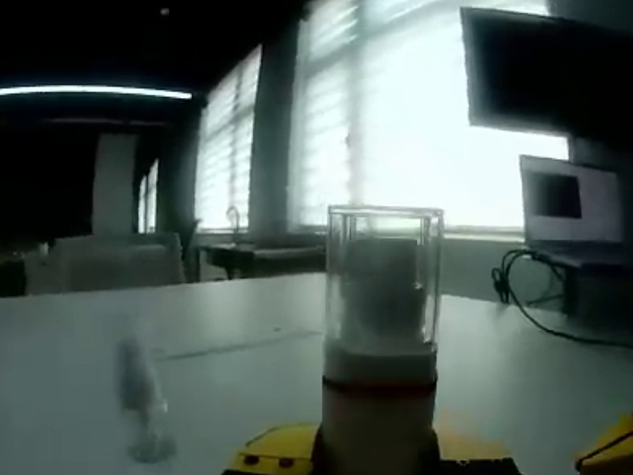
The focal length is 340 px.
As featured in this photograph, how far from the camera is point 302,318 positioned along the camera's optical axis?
26.42 inches

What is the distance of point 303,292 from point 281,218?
57.55 inches

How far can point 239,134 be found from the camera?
3.088 m

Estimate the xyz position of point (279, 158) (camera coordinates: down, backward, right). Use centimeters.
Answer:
(-58.4, -245.8, -27.9)

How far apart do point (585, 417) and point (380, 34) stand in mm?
2011

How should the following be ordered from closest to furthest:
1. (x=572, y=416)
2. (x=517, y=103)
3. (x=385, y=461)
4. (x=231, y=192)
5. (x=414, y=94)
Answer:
(x=385, y=461) < (x=572, y=416) < (x=517, y=103) < (x=414, y=94) < (x=231, y=192)

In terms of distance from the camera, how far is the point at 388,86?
164.0 cm

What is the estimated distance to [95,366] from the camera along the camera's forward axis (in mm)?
345

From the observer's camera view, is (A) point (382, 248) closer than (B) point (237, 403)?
Yes

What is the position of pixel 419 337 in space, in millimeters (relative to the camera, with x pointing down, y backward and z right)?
(25, -82, 26)

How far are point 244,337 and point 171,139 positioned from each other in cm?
489.1

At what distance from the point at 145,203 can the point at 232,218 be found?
7.669 feet

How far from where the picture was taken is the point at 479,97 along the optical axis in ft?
2.378

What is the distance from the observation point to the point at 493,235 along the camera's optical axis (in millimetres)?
1187

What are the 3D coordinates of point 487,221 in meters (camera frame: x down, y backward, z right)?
(-0.079, -1.211, 0.662)

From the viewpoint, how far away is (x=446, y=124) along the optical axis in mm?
1361

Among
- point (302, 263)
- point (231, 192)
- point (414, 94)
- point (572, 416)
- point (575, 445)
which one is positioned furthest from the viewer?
point (231, 192)

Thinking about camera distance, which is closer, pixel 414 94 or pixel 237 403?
pixel 237 403

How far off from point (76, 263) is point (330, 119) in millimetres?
1614

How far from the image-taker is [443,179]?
1.382 metres

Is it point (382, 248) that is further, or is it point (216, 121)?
point (216, 121)

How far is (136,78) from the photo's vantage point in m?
3.063

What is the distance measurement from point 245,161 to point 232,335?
2.632 meters
